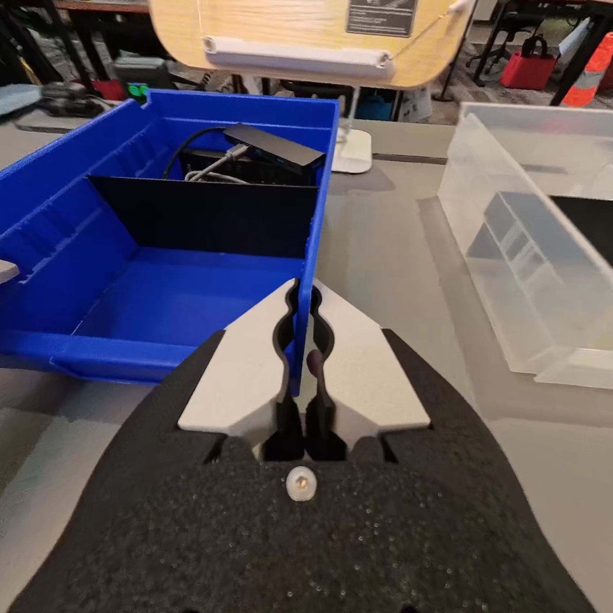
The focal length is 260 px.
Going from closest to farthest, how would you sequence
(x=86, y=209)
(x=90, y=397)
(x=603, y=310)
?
(x=603, y=310)
(x=90, y=397)
(x=86, y=209)

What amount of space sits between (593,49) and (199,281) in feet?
10.400

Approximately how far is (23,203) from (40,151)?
43mm

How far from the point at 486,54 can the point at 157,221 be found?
4.644 m

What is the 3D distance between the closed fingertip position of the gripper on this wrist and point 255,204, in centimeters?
10.3

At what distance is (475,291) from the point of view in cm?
25.5

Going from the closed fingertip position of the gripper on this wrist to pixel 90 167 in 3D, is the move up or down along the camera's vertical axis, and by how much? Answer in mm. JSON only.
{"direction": "up", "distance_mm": 104}

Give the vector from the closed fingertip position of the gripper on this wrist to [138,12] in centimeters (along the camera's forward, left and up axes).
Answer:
(143.8, 104.1, 180.0)

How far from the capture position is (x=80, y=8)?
63.14 inches

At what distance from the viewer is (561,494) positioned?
157 mm

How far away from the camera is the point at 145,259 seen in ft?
0.853

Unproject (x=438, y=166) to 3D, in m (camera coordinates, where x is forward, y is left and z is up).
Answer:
(0.416, -0.213, 0.227)

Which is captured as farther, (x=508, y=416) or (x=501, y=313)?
(x=501, y=313)

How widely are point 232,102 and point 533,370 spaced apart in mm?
377

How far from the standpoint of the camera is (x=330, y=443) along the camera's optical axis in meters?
0.162

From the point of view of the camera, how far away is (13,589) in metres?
0.127

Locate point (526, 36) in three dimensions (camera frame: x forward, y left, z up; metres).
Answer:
(3.610, -3.095, 3.790)

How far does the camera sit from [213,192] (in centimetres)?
21.0

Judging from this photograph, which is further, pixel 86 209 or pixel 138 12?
pixel 138 12

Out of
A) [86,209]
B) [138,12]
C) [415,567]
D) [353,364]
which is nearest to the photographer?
[415,567]

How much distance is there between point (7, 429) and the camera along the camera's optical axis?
0.170 m

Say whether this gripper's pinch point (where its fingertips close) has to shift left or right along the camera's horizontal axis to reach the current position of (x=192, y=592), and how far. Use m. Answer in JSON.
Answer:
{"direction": "left", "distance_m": 0.016}

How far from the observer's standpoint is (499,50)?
3389 millimetres

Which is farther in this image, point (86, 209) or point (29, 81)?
point (29, 81)

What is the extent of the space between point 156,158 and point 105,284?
6.11 inches

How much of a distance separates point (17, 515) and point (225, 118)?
14.57 inches

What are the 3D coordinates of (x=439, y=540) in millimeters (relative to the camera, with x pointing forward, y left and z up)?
(43, -22, -39)
